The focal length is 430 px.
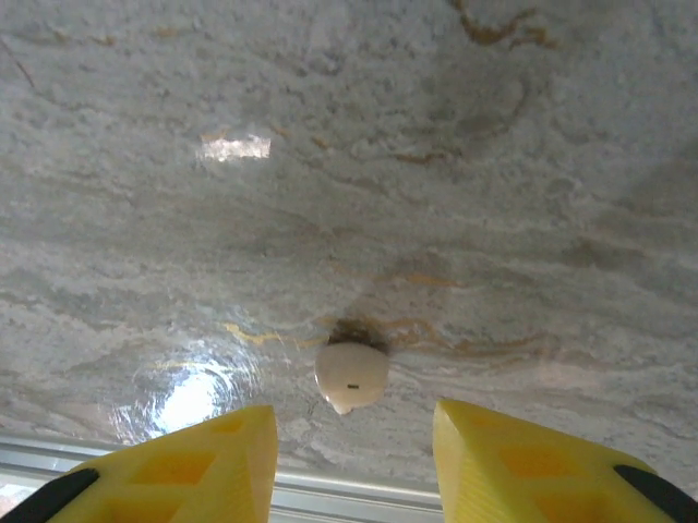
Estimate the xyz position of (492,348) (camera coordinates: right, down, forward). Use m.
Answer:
(0.033, 0.020, 0.098)

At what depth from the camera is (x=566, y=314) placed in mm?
87

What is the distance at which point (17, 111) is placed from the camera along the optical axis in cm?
7.8

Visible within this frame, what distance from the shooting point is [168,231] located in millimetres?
92

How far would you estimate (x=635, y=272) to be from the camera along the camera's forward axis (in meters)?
0.077

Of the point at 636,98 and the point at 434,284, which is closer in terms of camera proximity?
the point at 636,98

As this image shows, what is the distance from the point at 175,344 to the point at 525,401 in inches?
3.82

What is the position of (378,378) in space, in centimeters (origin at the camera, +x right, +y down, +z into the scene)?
(0.7, 2.8, 10.2)

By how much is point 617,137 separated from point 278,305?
2.94 inches

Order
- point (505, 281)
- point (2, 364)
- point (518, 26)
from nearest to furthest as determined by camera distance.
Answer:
point (518, 26), point (505, 281), point (2, 364)

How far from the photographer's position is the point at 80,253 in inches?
4.03

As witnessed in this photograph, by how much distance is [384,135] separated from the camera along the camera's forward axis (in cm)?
6.8

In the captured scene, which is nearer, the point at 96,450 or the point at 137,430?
the point at 137,430

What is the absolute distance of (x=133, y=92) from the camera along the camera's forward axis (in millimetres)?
71

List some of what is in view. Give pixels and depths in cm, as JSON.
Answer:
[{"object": "tiny pale beige plastic earbud", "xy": [351, 376], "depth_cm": 10.0}, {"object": "grey marbled tabletop", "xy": [458, 163], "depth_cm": 6.9}]

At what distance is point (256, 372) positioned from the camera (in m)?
0.124

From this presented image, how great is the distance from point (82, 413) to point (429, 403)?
14.2 centimetres

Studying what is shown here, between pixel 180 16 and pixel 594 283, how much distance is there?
8.4 centimetres
